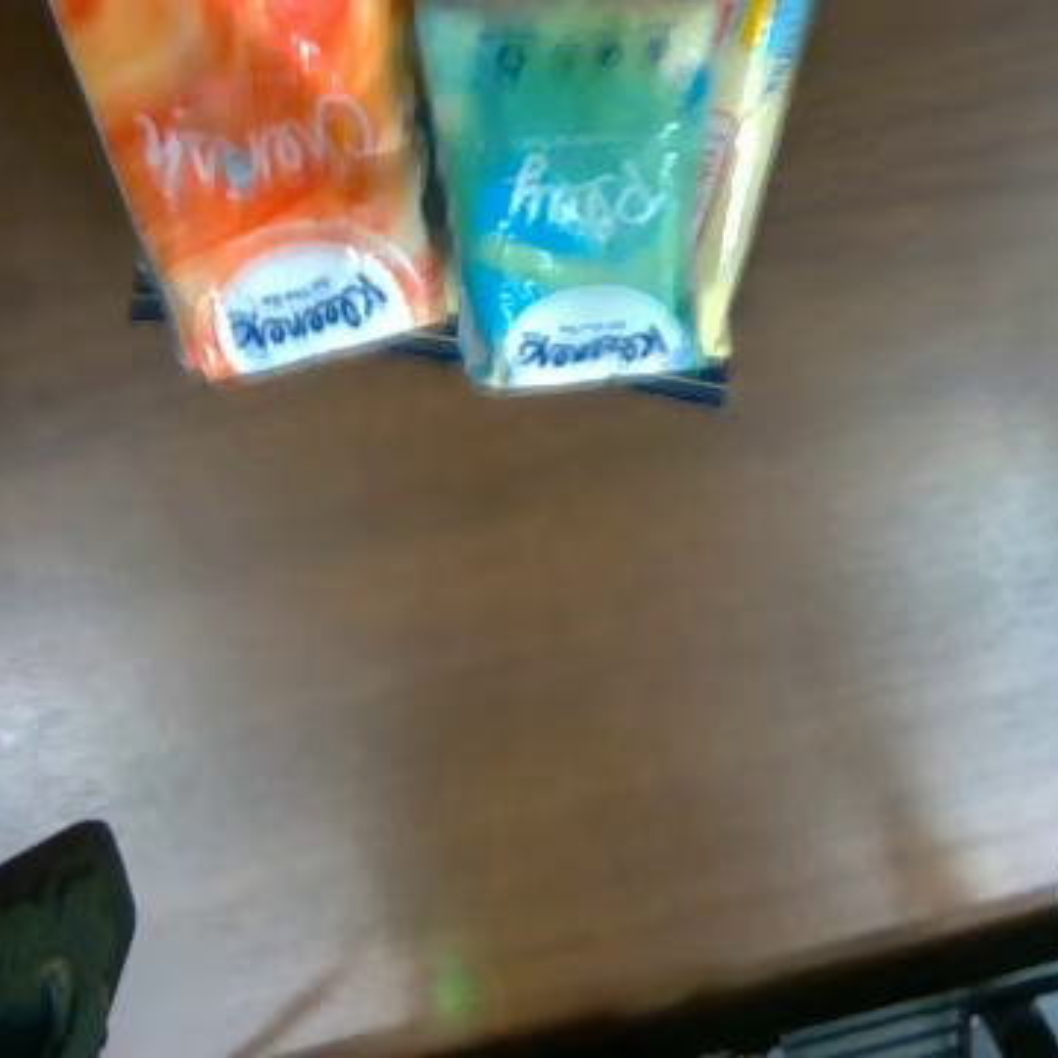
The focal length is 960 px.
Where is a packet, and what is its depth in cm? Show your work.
Location: (245, 89)
Edges: (125, 191), (423, 152)
Size in pixels = √((423 - 125)² + (191 - 152)²) = 301 px
Actual size ≈ 5.1 cm
Depth = focal length · actual size / size in pixels = 960 · 5.1 / 301 = 16.3 cm
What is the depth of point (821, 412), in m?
0.264
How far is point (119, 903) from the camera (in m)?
0.095
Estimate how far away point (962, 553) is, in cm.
29.8
